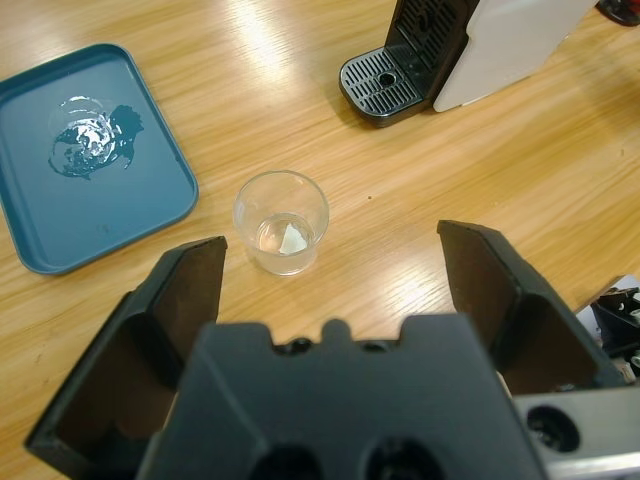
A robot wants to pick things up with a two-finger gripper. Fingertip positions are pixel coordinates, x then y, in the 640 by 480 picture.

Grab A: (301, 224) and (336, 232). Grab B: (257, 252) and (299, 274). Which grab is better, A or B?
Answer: A

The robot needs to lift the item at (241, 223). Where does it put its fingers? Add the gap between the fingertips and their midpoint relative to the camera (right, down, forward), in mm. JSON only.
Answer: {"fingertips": [[302, 224], [336, 220]], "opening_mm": 34, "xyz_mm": [-7, -37, 295]}

